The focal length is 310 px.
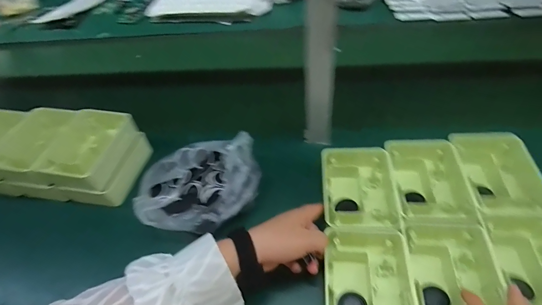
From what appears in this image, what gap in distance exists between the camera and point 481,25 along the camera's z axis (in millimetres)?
822

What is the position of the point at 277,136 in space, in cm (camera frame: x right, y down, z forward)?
(2.0, -5.0, 94.6)

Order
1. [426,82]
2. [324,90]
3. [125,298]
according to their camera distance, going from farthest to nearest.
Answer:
[426,82] → [324,90] → [125,298]

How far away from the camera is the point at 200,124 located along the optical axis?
0.80m

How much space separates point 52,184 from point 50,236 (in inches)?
5.74

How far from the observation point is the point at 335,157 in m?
0.52

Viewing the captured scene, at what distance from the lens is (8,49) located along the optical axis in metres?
1.02

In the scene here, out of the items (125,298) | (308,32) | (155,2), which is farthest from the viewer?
(155,2)

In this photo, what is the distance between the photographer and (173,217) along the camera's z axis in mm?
463

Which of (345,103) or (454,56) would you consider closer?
(345,103)

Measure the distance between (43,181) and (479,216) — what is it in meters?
0.68

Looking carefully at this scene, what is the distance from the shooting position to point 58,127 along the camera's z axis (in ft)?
1.83

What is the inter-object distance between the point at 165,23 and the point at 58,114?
0.59 meters

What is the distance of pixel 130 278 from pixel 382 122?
1.902 ft

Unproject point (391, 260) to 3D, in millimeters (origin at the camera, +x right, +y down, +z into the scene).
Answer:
(170, 153, 436)

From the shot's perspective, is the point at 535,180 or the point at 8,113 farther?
the point at 8,113

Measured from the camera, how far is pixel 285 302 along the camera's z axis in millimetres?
453

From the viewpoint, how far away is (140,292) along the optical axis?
31.4cm

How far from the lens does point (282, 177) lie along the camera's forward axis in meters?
0.98

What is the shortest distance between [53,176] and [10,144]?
0.12 metres

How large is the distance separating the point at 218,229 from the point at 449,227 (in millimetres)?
331

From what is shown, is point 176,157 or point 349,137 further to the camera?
point 349,137

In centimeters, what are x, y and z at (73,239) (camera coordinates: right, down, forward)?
(-39.9, 17.6, 62.3)
